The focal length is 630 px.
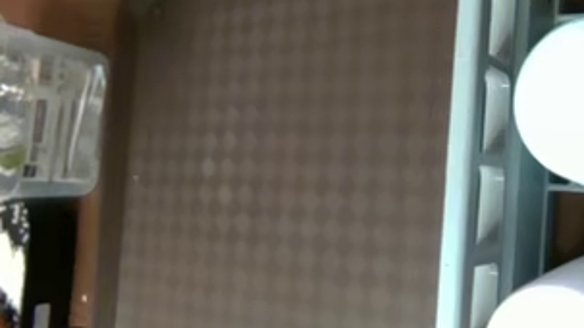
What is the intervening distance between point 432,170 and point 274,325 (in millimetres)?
145

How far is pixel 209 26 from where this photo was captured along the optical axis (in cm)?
46.1

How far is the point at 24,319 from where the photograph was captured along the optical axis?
50.1 cm

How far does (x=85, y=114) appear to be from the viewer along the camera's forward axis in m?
0.500

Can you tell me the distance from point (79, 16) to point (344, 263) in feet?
1.087

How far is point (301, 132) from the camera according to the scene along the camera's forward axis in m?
0.401

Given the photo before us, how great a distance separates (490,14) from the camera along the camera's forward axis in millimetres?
240

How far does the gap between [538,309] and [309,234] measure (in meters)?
0.199

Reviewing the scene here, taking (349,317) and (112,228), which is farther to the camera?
(112,228)

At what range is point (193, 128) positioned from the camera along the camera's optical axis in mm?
462

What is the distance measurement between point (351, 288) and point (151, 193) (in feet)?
0.607

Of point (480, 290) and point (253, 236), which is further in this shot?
point (253, 236)

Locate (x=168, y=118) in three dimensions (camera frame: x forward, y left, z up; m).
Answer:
(0.478, 0.088, 0.033)

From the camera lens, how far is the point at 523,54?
10.13 inches

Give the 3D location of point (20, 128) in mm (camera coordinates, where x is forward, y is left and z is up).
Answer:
(464, 184, 25)

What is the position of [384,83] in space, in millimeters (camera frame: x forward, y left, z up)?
(367, -56, 47)

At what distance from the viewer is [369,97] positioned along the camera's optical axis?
372 mm

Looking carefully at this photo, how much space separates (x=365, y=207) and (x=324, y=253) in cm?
4.0

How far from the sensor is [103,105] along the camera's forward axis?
1.679ft

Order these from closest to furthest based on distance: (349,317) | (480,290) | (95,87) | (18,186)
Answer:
1. (480,290)
2. (349,317)
3. (18,186)
4. (95,87)

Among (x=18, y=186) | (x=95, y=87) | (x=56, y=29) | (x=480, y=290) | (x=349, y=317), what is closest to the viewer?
(x=480, y=290)

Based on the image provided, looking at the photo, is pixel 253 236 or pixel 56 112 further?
pixel 56 112

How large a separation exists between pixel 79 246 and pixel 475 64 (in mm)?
394
